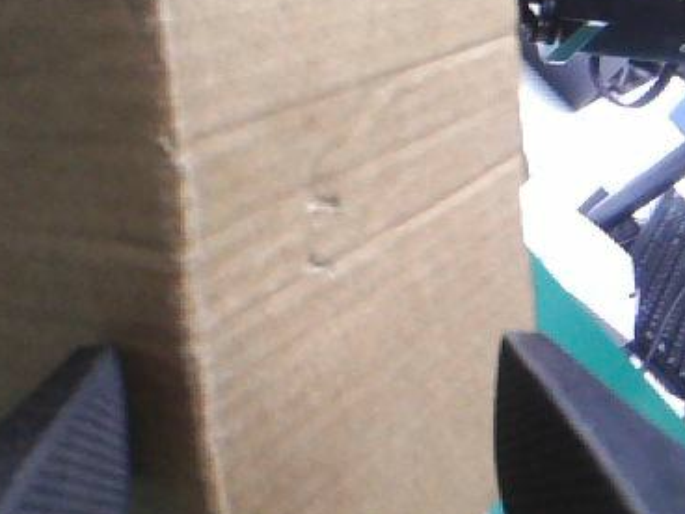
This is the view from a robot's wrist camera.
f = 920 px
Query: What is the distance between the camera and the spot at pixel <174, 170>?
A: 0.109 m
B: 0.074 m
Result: A
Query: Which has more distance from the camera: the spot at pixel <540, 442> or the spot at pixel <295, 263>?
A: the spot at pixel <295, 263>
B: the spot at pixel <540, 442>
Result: A
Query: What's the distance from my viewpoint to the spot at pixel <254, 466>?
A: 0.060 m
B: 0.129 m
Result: B
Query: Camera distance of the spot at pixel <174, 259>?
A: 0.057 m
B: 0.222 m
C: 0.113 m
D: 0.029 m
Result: C
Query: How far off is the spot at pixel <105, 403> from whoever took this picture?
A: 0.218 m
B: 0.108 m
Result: B
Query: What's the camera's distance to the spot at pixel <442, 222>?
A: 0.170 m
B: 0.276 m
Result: A
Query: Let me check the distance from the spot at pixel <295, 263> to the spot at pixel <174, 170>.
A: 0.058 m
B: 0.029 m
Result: B
